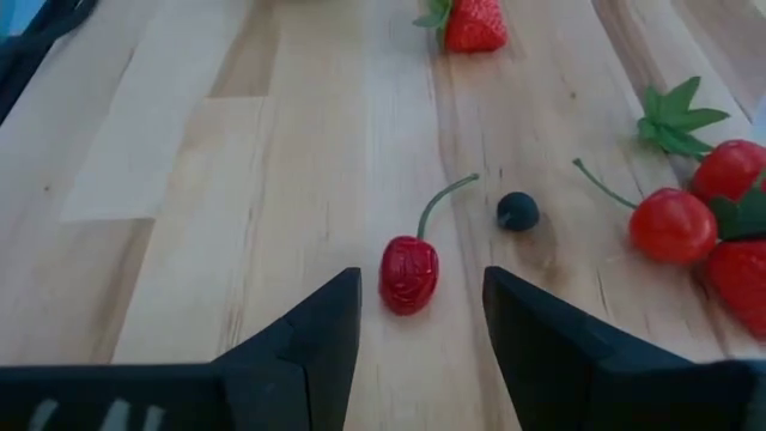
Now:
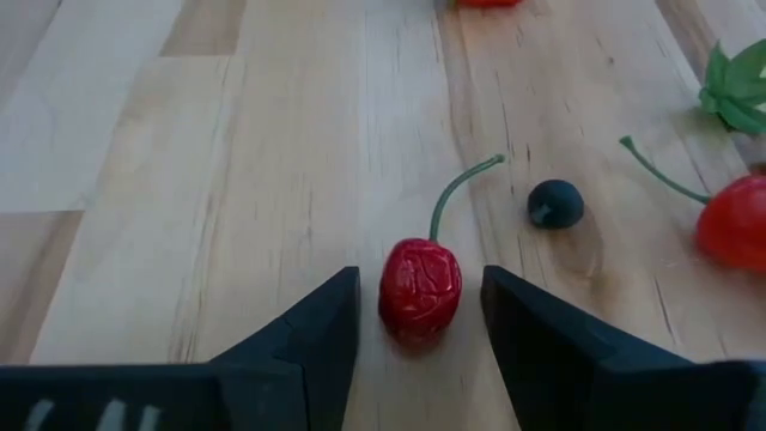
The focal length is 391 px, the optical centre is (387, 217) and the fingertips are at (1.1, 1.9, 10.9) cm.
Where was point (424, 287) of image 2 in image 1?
[411, 270]
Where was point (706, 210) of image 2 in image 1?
[633, 215]
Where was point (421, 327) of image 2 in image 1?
[410, 299]
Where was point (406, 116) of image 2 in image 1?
[403, 143]
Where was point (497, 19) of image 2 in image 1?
[480, 63]
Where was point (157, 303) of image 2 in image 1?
[211, 290]
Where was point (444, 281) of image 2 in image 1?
[426, 266]
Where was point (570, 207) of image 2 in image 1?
[527, 214]
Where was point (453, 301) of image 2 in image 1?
[433, 280]
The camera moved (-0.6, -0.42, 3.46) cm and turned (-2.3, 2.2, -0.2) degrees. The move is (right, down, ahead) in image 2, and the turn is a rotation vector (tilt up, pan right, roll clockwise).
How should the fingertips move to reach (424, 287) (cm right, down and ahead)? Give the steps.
Same point in image 1: (411, 270)
Lens distortion: small
Without the rotation = (411, 270) rotated by (2.3, -2.2, 0.2) degrees = (396, 254)
Shift in y = 254 − 287 = -33 px
Pixels from centre = 254 − 217 = 37 px
Depth = (focal length × move down − pixels from centre × move ahead) / shift = (391 × (-0.42) − 37 × 3.46) / (-33) = (-164.22 − 128.02) / (-33) = -292.24 / (-33) = 8.9 cm
Right of the camera = (x − centre x) × depth / focal length = (424 − 387) × 8.9 / 391 = 0.8 cm
Down from the camera = (y − centre y) × depth / focal length = (287 − 217) × 8.9 / 391 = 1.6 cm
Offset = (right, down, depth) − fingertips = (0.8, 1.6, 8.9) − (1.1, 1.9, 10.9) = (-0.3, -0.3, -2.0) cm
Between the fingers? yes
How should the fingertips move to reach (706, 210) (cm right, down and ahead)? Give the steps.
Same point in image 1: (633, 215)
Lens distortion: small
Without the rotation = (633, 215) rotated by (2.3, -2.2, 0.2) degrees = (613, 200)
Shift in x = 613 − 706 = -93 px
Pixels from centre = 613 − 387 = 226 px
Depth = (focal length × move right − pixels from centre × move ahead) / shift = (391 × (-0.6) − 226 × 3.46) / (-93) = (-234.6 − 781.96) / (-93) = -1016.56 / (-93) = 10.9 cm
Right of the camera = (x − centre x) × depth / focal length = (706 − 387) × 10.9 / 391 = 8.9 cm
Down from the camera = (y − centre y) × depth / focal length = (210 − 217) × 10.9 / 391 = -0.2 cm
Offset = (right, down, depth) − fingertips = (8.9, -0.2, 10.9) − (1.1, 1.9, 10.9) = (7.8, -2.1, 0.0) cm
Between the fingers? no
